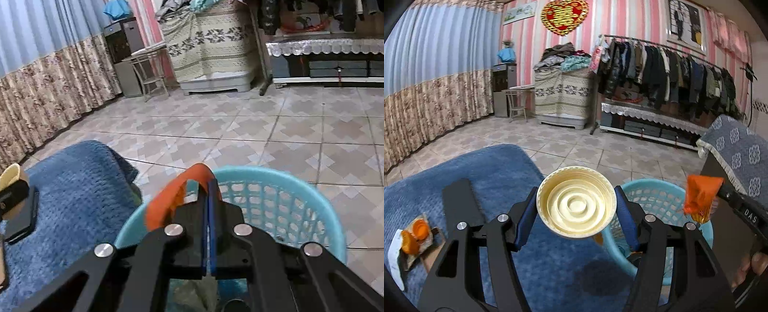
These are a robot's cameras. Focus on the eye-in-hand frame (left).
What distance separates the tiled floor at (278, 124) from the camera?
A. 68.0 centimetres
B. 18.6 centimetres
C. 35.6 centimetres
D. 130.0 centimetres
D
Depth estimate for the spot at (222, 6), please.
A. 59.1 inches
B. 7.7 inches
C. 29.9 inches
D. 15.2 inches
A
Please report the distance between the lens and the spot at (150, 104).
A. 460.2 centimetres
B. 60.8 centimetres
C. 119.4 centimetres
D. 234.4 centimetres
D
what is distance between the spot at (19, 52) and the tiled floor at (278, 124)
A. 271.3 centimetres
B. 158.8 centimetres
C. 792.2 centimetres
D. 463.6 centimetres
A
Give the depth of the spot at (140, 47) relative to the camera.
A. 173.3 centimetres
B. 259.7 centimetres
B
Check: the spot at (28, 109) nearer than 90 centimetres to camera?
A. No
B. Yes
A
